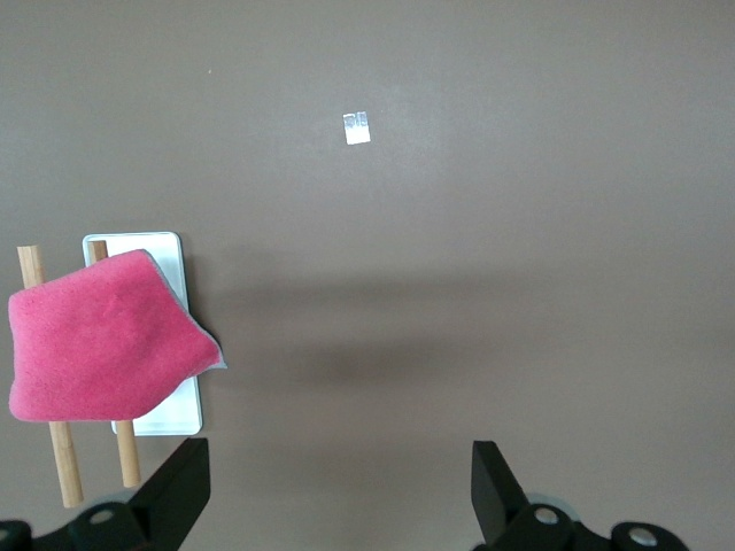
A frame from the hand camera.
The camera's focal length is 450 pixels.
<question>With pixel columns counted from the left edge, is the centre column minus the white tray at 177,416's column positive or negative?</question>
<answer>positive</answer>
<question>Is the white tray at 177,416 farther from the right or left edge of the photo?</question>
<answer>right</answer>
